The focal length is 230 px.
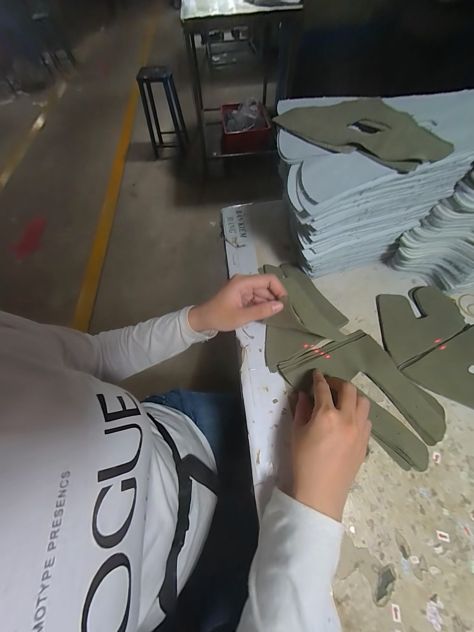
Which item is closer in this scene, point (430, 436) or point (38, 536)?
point (38, 536)

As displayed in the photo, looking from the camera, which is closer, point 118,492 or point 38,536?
point 38,536

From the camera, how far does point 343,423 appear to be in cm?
22.1

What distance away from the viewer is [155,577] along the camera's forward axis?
9.59 inches

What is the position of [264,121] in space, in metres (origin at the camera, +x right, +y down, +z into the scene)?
(0.239, -1.693, 1.963)

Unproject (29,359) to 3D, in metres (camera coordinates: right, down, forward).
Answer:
(-0.167, 0.035, 0.181)

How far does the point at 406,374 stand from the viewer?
1.016ft

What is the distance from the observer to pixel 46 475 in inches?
5.72

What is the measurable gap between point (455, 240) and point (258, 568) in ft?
1.48

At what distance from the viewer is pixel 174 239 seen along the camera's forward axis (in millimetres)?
1884

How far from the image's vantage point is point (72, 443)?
164 millimetres

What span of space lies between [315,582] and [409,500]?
5.78 inches

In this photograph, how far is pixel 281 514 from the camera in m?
0.21

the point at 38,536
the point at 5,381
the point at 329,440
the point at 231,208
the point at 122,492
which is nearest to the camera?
the point at 38,536

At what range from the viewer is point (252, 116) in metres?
2.03

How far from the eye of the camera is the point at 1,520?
0.399ft

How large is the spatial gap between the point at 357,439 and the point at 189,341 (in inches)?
8.99

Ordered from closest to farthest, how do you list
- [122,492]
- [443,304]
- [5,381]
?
[5,381] < [122,492] < [443,304]

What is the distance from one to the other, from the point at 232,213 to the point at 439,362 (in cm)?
44.4

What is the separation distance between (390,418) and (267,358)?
0.550ft

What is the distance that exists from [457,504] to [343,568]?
145mm

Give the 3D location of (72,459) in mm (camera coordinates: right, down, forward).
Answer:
(-117, 102, 160)

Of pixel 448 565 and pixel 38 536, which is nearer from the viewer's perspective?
pixel 38 536
